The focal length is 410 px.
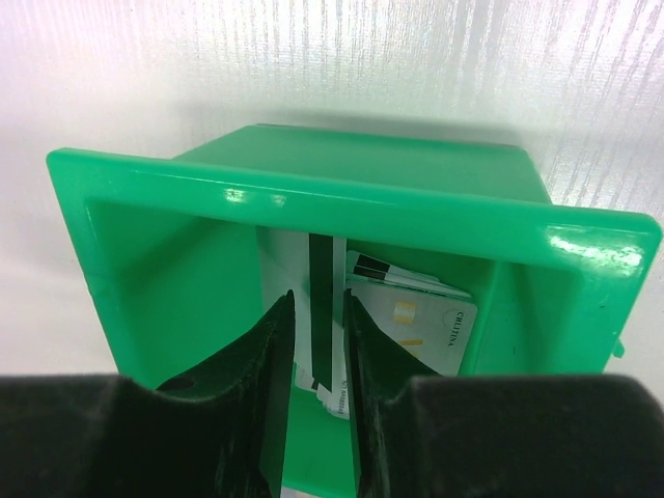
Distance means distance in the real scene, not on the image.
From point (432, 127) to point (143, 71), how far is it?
0.372 feet

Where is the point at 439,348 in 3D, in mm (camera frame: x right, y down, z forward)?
(45, 42, 174)

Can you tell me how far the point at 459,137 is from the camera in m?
0.137

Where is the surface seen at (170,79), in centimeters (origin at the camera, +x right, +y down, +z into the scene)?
(-6.4, -6.7, 15.6)

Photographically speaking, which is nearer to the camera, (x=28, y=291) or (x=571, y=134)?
(x=571, y=134)

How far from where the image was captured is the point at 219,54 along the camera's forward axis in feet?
0.482

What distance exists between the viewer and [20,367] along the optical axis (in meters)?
0.296

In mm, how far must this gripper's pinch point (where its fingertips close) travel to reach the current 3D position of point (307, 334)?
33

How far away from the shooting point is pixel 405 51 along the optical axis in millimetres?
130

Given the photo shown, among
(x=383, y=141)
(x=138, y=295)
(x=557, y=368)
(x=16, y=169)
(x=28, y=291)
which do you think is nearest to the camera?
(x=557, y=368)

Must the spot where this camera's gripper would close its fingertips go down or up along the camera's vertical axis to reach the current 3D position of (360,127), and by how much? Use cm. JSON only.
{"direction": "up", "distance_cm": 6.4}

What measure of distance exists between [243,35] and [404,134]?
0.066 meters

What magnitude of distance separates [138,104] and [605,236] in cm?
17.0

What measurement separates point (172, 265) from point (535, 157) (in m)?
0.120

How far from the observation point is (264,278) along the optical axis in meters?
0.172

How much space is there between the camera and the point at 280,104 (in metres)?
0.149

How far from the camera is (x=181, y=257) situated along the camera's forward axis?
122 millimetres

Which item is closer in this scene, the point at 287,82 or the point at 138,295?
the point at 138,295

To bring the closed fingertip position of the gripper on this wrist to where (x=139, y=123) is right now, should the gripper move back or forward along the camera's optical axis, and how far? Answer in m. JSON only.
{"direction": "forward", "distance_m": 0.021}

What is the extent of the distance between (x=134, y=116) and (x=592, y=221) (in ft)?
0.560

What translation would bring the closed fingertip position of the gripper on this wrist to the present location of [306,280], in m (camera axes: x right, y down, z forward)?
(-0.005, -0.008, 0.015)

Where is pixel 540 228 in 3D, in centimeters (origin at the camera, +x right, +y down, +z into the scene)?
(3.5, -0.4, 6.8)

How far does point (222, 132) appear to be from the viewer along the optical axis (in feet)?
0.528

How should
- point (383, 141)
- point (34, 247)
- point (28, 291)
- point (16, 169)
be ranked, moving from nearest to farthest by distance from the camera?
point (383, 141)
point (16, 169)
point (34, 247)
point (28, 291)

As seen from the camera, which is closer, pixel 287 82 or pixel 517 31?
pixel 517 31

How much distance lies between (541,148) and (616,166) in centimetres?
2.4

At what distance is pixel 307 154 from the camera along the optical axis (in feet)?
0.379
